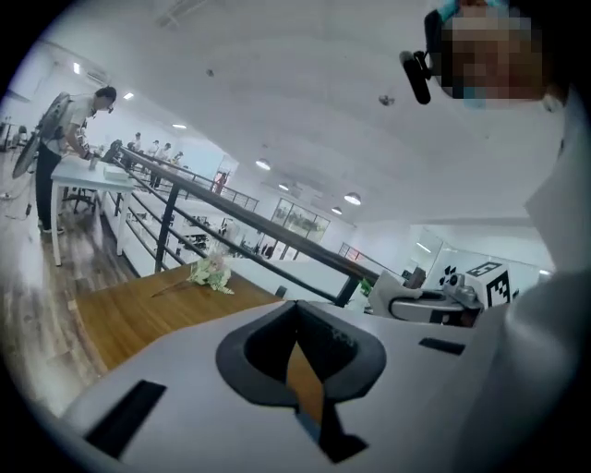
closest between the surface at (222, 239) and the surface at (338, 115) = the surface at (222, 239)
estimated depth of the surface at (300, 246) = 0.715 metres
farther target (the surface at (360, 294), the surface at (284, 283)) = the surface at (284, 283)
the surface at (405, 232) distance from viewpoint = 2.916 metres
